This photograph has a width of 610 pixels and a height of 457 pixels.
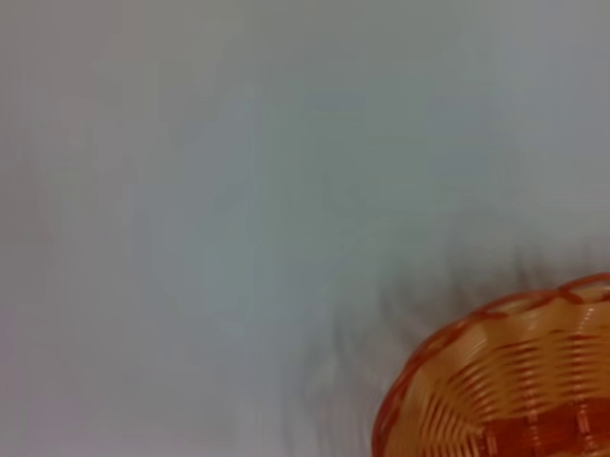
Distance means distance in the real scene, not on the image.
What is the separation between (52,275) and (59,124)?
64 millimetres

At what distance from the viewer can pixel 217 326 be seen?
24.5 centimetres

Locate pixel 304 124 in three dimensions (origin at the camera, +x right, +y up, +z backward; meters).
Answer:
(0.000, 0.046, -0.240)

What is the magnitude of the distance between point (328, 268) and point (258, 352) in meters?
0.05

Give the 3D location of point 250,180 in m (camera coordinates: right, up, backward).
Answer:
(-0.023, 0.023, -0.243)

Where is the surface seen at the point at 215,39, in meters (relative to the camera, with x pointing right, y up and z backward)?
(-0.036, 0.081, -0.242)

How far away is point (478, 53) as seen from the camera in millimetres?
235

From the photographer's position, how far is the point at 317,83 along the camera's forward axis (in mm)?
240

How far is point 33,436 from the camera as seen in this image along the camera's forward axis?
25.2cm

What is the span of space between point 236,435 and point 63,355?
3.20 inches

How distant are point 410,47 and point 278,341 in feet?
0.43

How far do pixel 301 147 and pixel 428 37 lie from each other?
2.63 inches

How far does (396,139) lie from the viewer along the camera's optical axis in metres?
0.24

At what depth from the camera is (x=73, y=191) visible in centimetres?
24.8

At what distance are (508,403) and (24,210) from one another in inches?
8.38

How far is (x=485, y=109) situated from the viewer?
0.24 metres

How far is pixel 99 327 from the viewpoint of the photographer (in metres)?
0.25

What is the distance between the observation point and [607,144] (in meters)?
0.23
